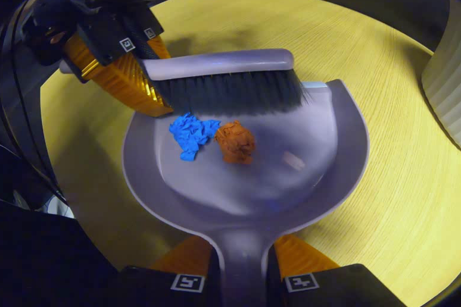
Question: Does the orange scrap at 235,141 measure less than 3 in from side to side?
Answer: yes

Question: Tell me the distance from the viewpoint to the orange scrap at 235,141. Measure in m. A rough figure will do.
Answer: 0.16 m

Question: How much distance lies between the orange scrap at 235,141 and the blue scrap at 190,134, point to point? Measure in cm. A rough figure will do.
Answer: 4 cm

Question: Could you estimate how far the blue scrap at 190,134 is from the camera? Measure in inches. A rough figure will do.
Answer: 7 in

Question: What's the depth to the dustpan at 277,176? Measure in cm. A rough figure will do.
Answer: 16 cm

